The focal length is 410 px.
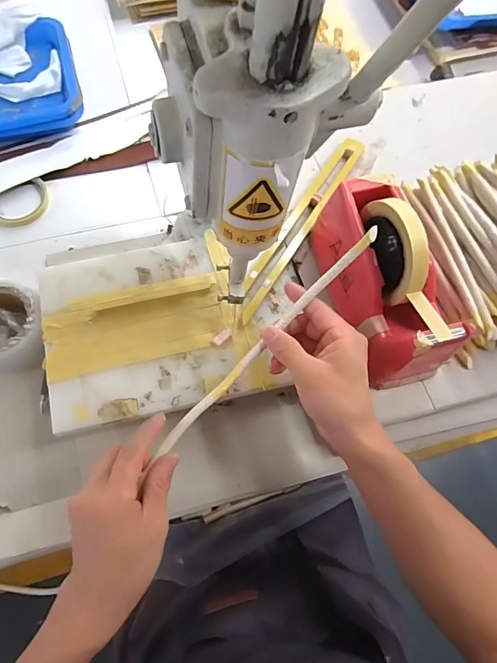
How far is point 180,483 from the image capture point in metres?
0.432

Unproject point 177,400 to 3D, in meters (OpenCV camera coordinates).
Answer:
(-0.075, 0.073, 0.424)

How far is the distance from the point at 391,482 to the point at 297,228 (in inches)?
12.01

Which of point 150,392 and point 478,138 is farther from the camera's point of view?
point 478,138

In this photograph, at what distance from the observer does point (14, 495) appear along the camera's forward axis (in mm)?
408

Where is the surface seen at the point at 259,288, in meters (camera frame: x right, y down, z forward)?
(0.010, -0.048, 0.482)

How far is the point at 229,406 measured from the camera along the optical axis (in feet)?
1.620

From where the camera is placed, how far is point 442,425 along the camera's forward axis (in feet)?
1.695

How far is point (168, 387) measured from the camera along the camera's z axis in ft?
1.405

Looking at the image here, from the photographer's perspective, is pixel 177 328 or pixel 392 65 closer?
pixel 392 65

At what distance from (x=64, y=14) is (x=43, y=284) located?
52.7 cm

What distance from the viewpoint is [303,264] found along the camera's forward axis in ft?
1.654

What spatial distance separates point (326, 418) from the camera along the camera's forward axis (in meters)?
0.364

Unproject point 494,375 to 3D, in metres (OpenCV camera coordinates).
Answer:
(0.258, 0.048, 0.482)

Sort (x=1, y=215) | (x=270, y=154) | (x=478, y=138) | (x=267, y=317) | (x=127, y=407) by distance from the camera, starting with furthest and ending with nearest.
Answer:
(x=478, y=138) → (x=1, y=215) → (x=267, y=317) → (x=127, y=407) → (x=270, y=154)

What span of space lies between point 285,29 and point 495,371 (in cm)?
41.5

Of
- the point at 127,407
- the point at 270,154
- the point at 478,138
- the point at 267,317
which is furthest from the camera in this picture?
the point at 478,138

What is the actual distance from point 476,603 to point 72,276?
1.612ft

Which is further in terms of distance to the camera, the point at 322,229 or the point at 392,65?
the point at 322,229

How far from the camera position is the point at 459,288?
0.457m

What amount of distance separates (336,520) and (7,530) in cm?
43.6

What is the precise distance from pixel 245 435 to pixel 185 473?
8.5 centimetres

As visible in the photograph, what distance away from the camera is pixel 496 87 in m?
0.650
